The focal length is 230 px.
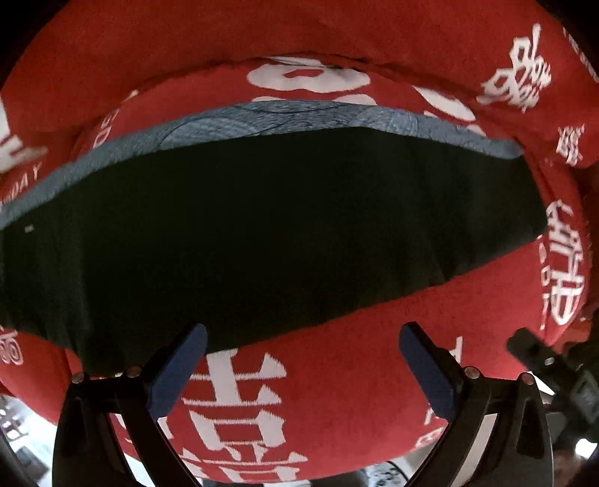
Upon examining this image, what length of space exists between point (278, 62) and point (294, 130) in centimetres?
12.8

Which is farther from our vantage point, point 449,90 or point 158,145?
point 449,90

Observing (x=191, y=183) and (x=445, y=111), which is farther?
(x=445, y=111)

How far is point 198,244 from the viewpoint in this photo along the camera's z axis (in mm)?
156

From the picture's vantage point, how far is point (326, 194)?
170 mm

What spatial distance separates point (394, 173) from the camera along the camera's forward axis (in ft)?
0.580

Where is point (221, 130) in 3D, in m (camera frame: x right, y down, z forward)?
(-0.066, -0.102, 0.161)

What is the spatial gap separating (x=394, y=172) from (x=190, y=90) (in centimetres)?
23.3

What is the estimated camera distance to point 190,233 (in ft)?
0.511

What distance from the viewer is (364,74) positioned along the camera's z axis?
0.202 metres

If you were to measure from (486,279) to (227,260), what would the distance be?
0.295m

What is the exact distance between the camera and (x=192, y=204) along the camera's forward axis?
0.518 feet

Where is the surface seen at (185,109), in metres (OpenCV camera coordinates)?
(-0.123, -0.154, 0.185)

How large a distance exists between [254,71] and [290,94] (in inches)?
2.31

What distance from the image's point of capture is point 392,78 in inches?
8.07

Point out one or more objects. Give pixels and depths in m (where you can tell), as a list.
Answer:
- grey-blue lining strip (300,116): 0.169 m
- red printed cover (337,375)
- dark pants (262,225): 0.163 m

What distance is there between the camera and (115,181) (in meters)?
0.150
